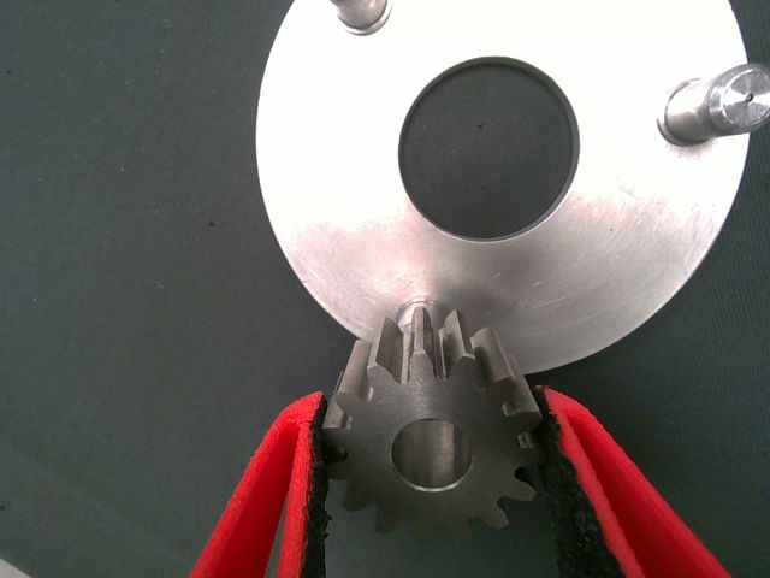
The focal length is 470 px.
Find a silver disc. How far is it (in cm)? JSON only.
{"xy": [566, 285], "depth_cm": 13.7}
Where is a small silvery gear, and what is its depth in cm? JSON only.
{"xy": [431, 416], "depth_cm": 8.3}
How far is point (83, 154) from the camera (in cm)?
15.3
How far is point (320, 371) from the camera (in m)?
0.161
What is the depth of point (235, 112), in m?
0.143
